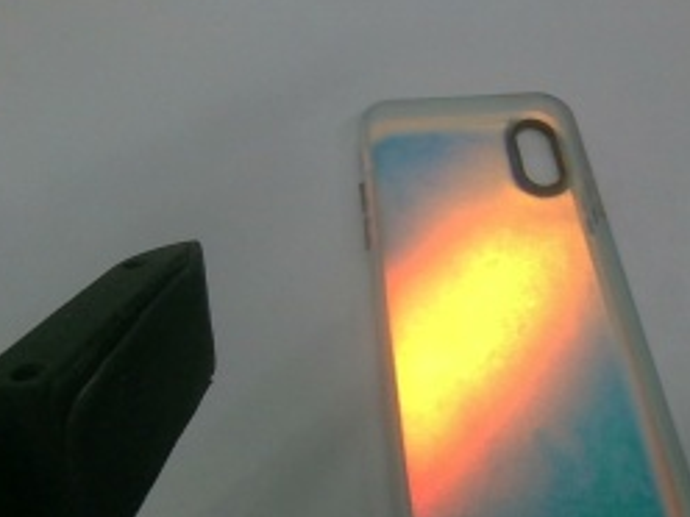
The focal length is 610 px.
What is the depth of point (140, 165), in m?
0.192
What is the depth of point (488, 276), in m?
0.184
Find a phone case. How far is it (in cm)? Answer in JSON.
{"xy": [541, 471], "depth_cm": 15.6}
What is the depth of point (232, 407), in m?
0.158
